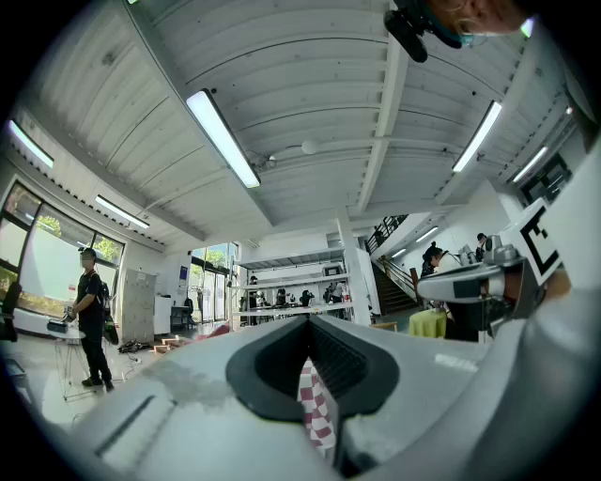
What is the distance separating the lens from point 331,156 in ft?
5.407

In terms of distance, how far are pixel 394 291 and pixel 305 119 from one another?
4.843 m

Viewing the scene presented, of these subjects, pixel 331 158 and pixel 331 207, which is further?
pixel 331 207

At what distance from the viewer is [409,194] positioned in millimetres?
2438

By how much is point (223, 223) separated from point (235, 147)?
82.81 inches

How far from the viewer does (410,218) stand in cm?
364.2

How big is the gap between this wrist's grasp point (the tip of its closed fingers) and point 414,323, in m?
1.817

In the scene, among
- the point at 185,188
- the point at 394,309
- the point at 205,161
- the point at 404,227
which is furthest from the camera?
the point at 404,227

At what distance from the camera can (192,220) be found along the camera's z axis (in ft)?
8.232

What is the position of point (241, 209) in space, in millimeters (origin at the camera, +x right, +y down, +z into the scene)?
(-1165, -635, 2496)

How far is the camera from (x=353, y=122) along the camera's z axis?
1.214 m

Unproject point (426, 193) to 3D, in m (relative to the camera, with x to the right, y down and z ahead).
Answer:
(2.651, -1.076, 2.397)

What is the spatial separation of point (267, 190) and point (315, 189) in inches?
30.90

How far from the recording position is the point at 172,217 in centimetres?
218.9

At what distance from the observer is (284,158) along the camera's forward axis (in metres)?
1.619

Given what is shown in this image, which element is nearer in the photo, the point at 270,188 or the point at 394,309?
the point at 270,188

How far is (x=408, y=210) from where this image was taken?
8.399 ft

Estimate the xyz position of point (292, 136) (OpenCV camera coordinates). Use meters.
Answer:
(-0.126, -1.190, 1.350)

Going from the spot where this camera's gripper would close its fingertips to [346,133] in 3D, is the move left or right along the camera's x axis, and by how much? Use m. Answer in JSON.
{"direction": "right", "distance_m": 0.487}

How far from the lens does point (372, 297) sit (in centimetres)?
394.5

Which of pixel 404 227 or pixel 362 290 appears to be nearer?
pixel 362 290

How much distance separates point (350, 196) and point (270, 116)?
185.5 centimetres

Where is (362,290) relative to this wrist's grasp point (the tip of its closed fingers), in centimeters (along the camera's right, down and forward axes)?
(92.9, 70.7, 202.2)

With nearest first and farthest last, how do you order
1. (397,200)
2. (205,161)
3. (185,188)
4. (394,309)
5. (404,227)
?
1. (205,161)
2. (185,188)
3. (397,200)
4. (394,309)
5. (404,227)

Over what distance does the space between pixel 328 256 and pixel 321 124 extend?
1.886 m

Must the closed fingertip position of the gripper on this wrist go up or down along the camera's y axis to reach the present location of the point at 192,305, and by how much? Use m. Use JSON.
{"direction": "down", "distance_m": 2.061}

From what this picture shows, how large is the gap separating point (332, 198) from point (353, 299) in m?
1.760
